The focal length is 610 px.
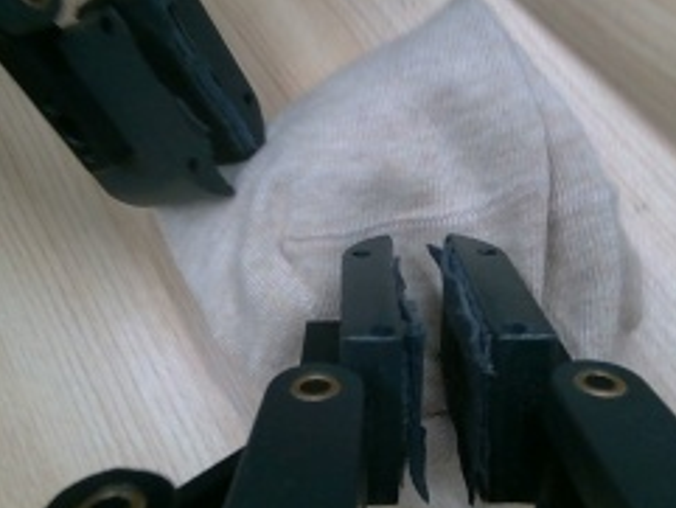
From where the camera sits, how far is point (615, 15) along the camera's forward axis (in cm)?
15.3

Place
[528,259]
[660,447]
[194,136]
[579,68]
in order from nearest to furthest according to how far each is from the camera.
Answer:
[660,447] < [528,259] < [194,136] < [579,68]

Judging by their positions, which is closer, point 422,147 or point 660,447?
point 660,447

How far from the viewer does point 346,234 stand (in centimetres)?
10.4

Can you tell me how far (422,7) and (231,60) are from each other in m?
0.063

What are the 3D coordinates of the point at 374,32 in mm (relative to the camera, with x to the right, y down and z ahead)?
(10, -60, 163)

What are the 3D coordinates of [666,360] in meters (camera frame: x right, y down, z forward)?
(0.067, 0.022, 0.121)

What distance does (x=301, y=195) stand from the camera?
10.7 centimetres

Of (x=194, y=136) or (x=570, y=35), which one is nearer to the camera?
(x=194, y=136)

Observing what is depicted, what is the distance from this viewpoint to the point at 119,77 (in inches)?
4.13

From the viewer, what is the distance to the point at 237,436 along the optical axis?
0.130 m

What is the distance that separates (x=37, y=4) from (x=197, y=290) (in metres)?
0.055

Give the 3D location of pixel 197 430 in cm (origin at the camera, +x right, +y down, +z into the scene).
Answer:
(-3.0, 3.8, 13.2)

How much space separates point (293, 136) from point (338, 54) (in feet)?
0.181

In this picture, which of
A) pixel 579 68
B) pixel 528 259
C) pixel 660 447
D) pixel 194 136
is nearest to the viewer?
pixel 660 447

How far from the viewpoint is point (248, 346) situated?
110 mm

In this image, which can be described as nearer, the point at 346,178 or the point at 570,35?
the point at 346,178

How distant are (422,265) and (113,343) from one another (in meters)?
0.079

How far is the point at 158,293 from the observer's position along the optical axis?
0.145 meters

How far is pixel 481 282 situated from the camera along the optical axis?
76mm

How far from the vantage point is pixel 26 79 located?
101mm

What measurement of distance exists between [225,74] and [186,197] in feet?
0.091
